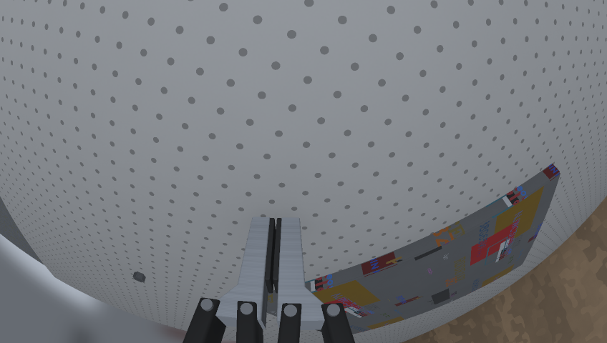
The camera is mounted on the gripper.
Left or right: which way must the jaws travel to line up with the nut located at [139, 276]? Tell me briefly. Answer: Confirmed: left.
Please estimate the fingertips' distance from the book located at [440, 261]. Measure in centimetres. Tell me briefly. Answer: Something like 11.4 centimeters.
you're the gripper. is the point at [560, 244] less than 96 centimeters from your fingertips? Answer: Yes.
What's the range from the camera to the nut located at [139, 276] (centimetres)? Tell me briefly. Answer: Depth: 15.5 centimeters.
What's the lateral misalignment of the point at [513, 116] relative to the jaws (centimetres)? Tell me briefly. Answer: 11.1 centimeters right.
